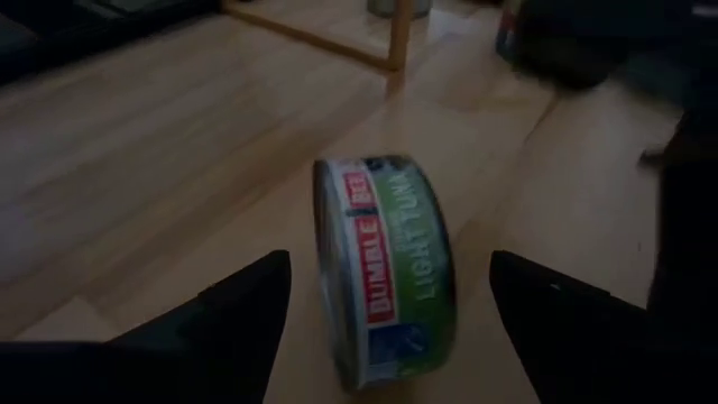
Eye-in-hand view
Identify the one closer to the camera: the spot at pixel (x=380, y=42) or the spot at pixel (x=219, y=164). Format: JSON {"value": "spot at pixel (x=219, y=164)"}
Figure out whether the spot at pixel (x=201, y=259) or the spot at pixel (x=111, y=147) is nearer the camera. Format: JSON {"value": "spot at pixel (x=201, y=259)"}
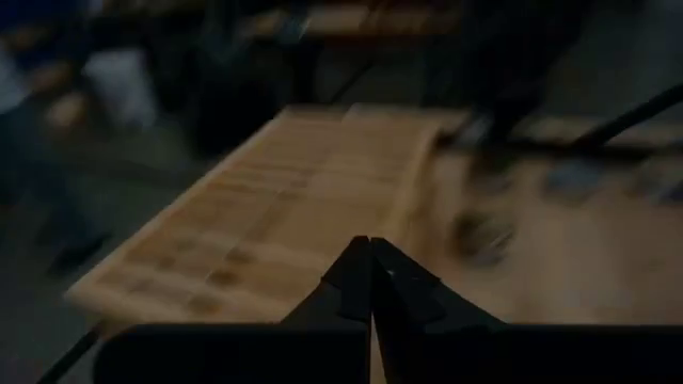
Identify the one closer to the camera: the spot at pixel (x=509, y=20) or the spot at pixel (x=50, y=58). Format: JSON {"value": "spot at pixel (x=509, y=20)"}
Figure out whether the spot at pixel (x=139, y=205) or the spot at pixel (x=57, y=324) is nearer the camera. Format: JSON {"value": "spot at pixel (x=57, y=324)"}
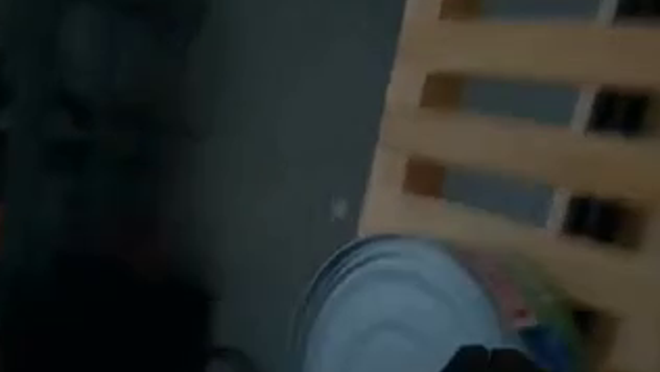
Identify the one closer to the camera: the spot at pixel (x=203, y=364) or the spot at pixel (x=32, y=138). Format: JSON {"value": "spot at pixel (x=203, y=364)"}
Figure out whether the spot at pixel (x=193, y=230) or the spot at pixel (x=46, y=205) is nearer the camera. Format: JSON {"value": "spot at pixel (x=193, y=230)"}
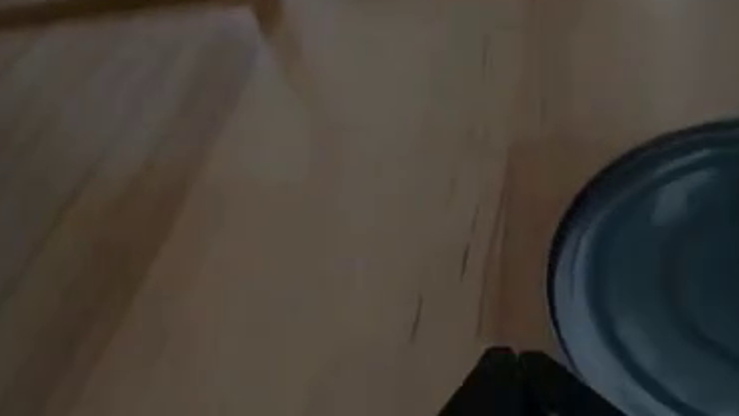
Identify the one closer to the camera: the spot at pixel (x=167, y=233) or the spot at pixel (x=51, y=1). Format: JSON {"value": "spot at pixel (x=167, y=233)"}
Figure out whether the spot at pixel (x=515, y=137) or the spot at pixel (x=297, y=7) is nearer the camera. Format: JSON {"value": "spot at pixel (x=515, y=137)"}
